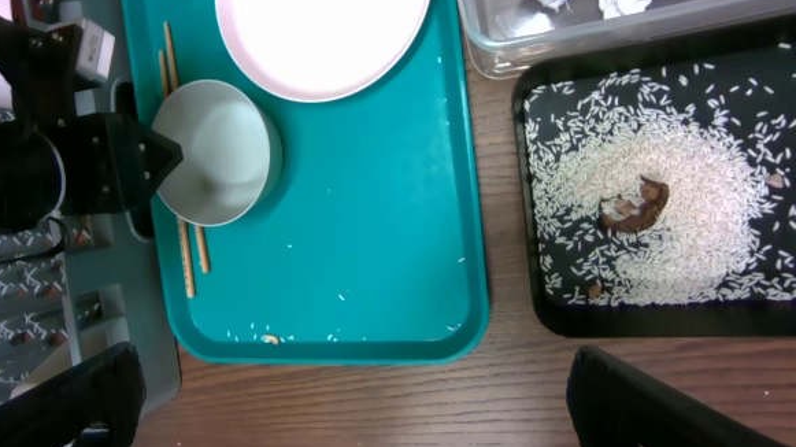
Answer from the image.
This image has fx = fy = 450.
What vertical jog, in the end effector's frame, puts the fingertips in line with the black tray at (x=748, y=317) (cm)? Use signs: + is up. -11.9
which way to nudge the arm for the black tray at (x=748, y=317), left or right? right
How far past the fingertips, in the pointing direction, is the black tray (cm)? 16.6
